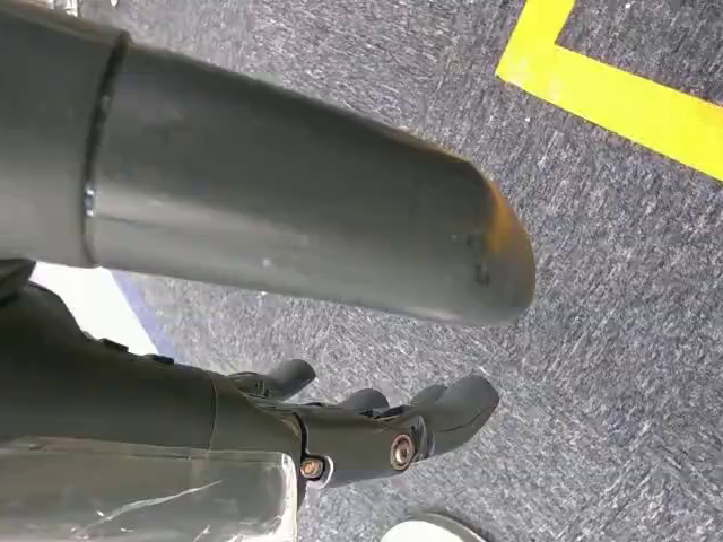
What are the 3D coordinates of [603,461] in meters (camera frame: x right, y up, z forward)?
(0.283, -0.223, 0.564)

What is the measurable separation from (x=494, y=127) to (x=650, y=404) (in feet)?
1.200

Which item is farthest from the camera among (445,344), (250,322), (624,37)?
(250,322)

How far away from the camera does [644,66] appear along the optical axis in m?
0.484

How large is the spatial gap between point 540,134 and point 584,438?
0.363 meters

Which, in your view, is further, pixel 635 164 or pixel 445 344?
pixel 445 344

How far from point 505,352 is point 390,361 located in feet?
0.671

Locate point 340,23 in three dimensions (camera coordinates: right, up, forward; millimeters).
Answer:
(-32, 386, 760)

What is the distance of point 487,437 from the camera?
670 millimetres

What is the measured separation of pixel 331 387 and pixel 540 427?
1.276 ft

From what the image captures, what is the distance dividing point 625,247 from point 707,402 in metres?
0.175

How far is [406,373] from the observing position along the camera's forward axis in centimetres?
75.9

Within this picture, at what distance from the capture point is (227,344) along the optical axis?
3.594 feet

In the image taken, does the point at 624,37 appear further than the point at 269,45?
No

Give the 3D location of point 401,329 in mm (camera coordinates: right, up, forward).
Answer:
(62, -89, 751)

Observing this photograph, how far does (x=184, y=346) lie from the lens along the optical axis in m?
1.238

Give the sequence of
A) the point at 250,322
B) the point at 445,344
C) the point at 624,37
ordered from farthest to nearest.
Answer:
the point at 250,322
the point at 445,344
the point at 624,37

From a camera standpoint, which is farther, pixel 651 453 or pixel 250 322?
pixel 250 322

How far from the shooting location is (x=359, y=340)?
0.814 meters

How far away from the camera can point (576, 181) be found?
544 millimetres

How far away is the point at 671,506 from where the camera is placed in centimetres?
52.3

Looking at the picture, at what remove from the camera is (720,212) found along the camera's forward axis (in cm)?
45.6

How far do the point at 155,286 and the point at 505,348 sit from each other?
984 mm
